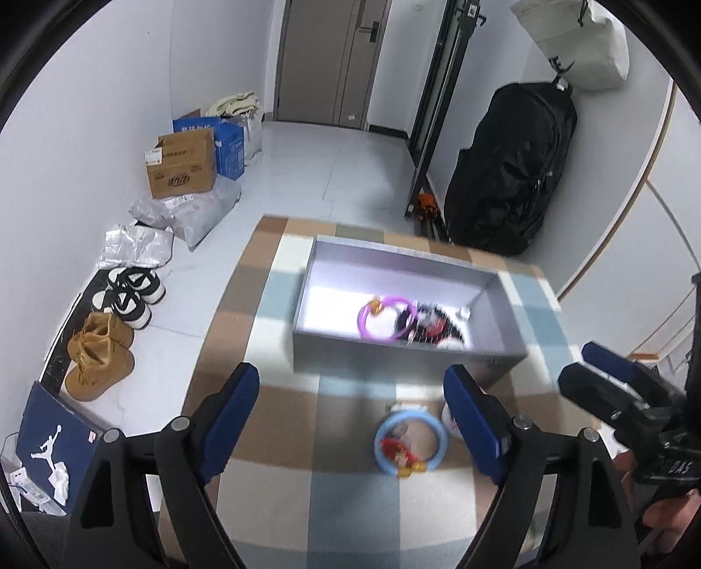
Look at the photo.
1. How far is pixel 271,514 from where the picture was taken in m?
0.13
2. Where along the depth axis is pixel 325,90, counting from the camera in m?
1.80
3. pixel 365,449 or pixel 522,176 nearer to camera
pixel 365,449
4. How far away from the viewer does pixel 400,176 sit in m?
1.49
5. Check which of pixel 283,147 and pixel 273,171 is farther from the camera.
pixel 283,147
